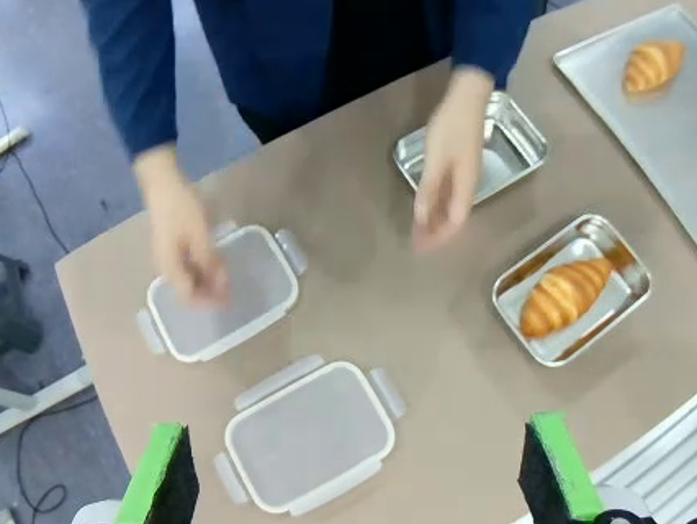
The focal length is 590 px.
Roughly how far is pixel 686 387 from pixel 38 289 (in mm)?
1847

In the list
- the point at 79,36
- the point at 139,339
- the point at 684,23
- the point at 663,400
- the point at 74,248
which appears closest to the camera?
the point at 663,400

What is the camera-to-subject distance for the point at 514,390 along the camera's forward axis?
0.687m

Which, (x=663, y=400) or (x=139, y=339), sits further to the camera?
(x=139, y=339)

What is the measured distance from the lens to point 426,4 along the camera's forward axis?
2.590 ft

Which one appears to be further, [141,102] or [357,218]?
[357,218]

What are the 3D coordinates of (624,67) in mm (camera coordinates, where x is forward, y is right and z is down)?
(834, 434, -308)

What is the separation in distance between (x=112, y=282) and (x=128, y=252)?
4.7 cm

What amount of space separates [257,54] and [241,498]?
0.583 metres

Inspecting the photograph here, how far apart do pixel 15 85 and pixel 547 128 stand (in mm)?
2154

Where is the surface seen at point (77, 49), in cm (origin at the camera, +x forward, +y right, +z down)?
(211.1, -108.7, -85.0)

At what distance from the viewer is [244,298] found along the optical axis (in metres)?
0.751

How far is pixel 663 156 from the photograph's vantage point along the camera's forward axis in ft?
2.544

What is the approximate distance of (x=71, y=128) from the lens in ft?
6.497

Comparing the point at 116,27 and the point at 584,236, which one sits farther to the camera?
the point at 584,236

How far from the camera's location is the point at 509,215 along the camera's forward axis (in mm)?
765

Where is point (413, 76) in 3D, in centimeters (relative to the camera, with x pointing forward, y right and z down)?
(85.5, 9.6, -27.8)

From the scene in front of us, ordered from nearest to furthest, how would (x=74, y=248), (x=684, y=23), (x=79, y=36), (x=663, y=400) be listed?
(x=663, y=400) < (x=684, y=23) < (x=74, y=248) < (x=79, y=36)

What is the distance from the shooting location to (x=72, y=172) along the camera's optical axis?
75.44 inches

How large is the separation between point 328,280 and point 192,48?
1.624 metres

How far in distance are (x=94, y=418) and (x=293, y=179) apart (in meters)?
1.226

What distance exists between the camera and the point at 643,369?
0.678 metres

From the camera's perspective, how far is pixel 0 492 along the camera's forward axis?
1574 millimetres
